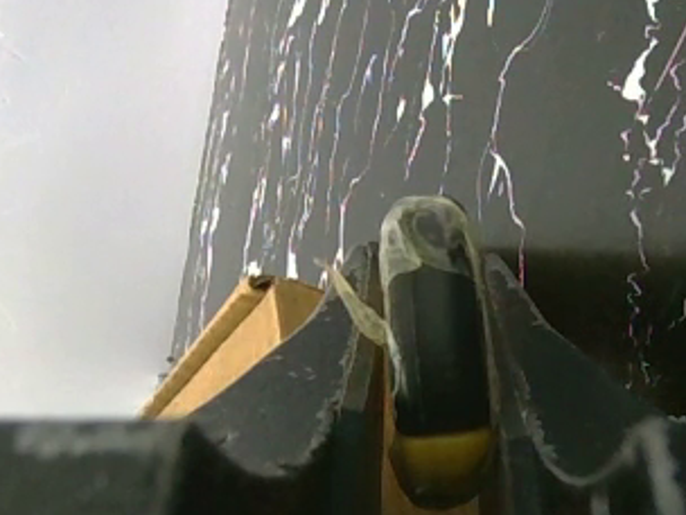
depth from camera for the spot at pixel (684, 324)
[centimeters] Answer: 12.8 cm
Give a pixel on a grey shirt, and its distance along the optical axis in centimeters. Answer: not visible
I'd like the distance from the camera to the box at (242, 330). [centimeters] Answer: 19.2 cm
